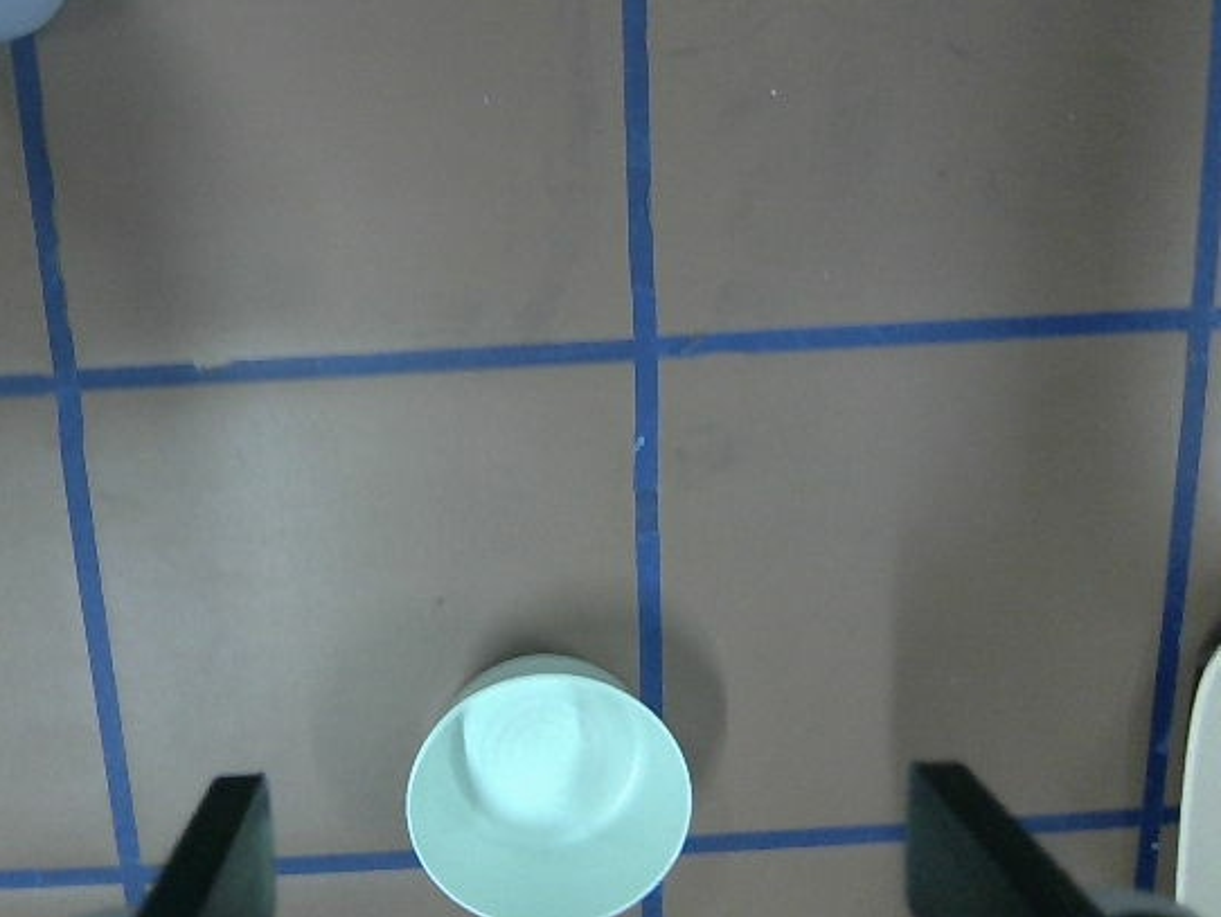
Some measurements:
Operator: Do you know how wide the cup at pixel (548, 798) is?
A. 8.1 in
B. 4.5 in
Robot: B
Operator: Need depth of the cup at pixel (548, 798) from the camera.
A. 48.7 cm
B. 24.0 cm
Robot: A
